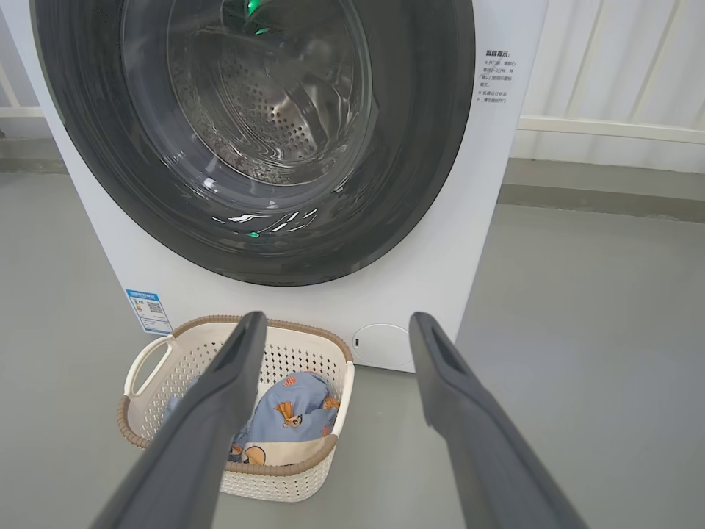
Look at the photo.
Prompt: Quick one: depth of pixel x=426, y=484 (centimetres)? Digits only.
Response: 49.2

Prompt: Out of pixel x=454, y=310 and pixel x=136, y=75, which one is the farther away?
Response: pixel x=454, y=310

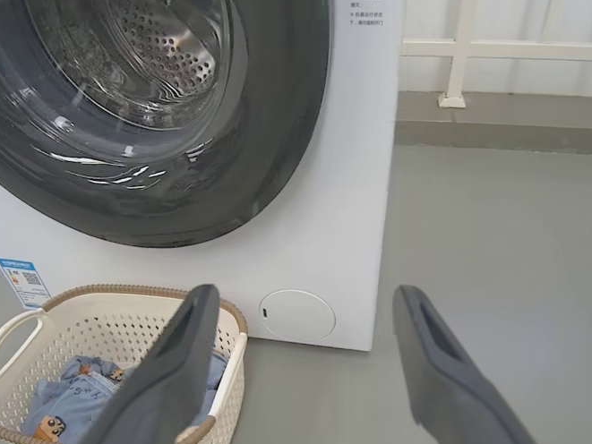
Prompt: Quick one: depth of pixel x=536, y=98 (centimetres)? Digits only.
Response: 126.0

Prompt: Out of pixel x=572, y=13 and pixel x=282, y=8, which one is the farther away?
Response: pixel x=572, y=13

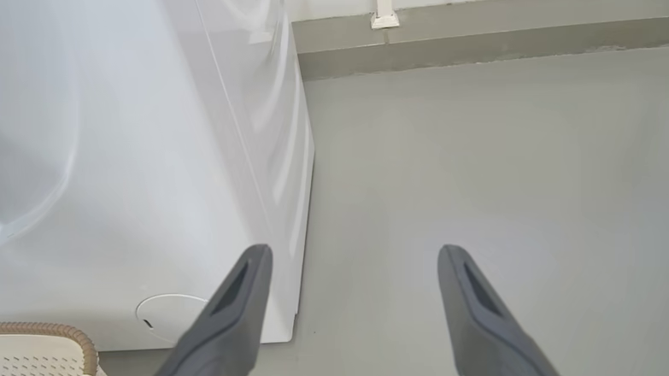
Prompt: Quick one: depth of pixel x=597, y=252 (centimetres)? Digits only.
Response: 54.4

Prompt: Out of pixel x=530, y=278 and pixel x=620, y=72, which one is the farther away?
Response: pixel x=620, y=72

